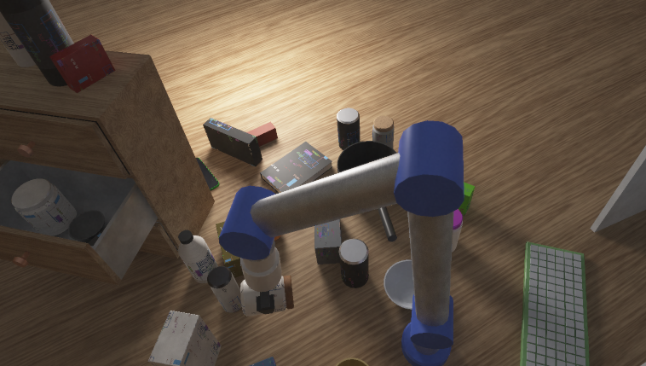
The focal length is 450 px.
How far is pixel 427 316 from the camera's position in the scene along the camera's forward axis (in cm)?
78.0

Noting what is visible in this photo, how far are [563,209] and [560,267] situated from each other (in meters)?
0.190

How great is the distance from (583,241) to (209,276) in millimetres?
897

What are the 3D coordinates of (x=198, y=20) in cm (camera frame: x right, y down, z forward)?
(-53.5, -69.7, 190.5)

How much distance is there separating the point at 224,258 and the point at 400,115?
72.4cm

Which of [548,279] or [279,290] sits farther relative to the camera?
[548,279]

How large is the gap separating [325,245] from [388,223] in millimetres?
157

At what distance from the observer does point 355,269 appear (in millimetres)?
988

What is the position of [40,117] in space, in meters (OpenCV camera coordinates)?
(-0.513, -0.119, 0.816)

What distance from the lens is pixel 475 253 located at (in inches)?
43.14

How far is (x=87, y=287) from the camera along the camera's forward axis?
1.126 meters

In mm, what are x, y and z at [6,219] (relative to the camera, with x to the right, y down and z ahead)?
(-727, 84, 1038)

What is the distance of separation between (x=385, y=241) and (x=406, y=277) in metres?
0.114

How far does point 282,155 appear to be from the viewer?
1359 mm

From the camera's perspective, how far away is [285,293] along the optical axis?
2.882 ft

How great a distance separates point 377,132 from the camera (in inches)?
48.40

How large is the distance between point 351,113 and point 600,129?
0.752 metres

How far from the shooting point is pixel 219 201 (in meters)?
1.265

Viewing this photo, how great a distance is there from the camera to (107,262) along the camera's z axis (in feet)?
2.918

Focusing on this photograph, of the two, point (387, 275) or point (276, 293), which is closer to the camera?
point (276, 293)
